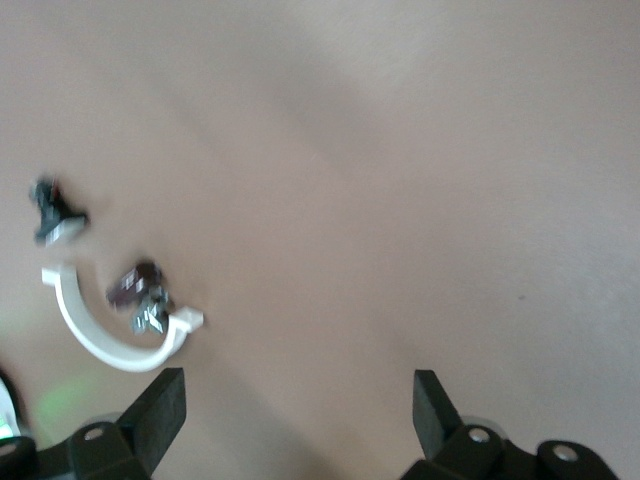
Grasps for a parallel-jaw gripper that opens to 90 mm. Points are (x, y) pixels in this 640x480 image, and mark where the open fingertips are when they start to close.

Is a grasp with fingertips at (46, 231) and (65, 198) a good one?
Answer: Yes

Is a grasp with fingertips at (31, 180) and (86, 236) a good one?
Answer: Yes

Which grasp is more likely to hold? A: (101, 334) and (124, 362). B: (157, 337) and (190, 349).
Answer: B

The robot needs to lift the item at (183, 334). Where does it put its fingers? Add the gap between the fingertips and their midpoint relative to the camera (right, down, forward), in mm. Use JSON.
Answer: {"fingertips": [[136, 338], [136, 377]], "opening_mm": 57, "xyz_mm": [-222, 136, 458]}

